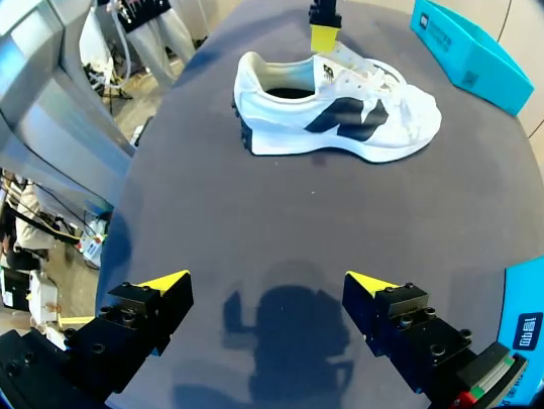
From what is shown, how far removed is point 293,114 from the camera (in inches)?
8.16

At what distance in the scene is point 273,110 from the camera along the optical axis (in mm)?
207

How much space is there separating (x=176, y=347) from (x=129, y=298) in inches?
8.10

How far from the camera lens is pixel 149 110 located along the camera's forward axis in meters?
1.50

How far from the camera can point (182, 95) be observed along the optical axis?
35.2 centimetres

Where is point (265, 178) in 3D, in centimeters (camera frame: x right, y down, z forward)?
(-0.8, -3.3, 26.4)

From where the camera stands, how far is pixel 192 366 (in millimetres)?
189

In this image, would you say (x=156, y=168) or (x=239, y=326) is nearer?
(x=239, y=326)

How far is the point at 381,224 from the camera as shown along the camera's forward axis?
226mm

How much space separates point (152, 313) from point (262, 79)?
0.819 ft

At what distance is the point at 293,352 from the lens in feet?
0.62

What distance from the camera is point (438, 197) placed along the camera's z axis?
22.5 cm

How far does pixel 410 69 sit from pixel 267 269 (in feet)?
1.60

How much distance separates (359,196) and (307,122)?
0.11m

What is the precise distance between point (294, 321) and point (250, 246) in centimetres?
9.7

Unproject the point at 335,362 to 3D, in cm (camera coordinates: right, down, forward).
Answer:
(7.0, 17.3, 17.8)

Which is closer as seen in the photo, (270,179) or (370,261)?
(370,261)

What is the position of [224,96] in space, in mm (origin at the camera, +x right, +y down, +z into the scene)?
(-83, -189, 332)

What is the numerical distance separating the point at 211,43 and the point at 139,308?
600mm

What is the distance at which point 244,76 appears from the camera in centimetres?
18.4

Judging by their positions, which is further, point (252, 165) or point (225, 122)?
point (225, 122)
